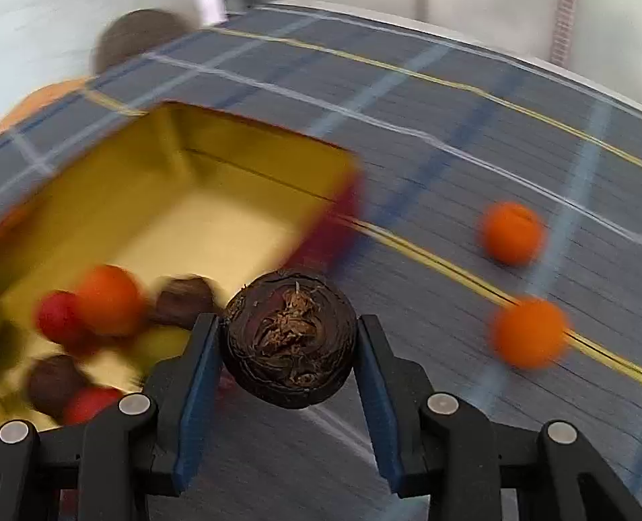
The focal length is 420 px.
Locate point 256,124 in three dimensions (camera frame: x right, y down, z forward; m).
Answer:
(-0.041, -0.087, 0.253)

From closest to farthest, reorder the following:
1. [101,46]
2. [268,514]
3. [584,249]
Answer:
[268,514], [584,249], [101,46]

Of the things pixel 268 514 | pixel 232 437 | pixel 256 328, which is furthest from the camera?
pixel 232 437

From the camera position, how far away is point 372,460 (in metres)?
0.166

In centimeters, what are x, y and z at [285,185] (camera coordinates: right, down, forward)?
(-2.4, -5.1, 27.9)

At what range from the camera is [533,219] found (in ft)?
0.708

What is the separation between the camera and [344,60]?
1.368 ft

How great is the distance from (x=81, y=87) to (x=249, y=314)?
50.2cm

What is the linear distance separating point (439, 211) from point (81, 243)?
246mm

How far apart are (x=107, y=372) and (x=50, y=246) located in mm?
119

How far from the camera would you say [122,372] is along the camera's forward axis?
0.195 m

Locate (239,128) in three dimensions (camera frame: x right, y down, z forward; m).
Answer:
(-0.055, -0.089, 0.265)

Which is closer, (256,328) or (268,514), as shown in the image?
(256,328)

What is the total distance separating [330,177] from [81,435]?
0.206 m

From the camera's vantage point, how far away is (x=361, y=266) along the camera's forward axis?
0.771ft

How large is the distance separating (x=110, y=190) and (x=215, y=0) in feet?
5.466

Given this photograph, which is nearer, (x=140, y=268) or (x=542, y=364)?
(x=542, y=364)

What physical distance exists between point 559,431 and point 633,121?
42.7cm

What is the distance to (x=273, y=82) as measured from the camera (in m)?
0.391

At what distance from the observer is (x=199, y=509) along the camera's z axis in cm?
15.1

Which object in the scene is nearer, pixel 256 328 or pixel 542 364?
pixel 256 328

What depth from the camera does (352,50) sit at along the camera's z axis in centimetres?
43.5

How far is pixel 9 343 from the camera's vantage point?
203 millimetres
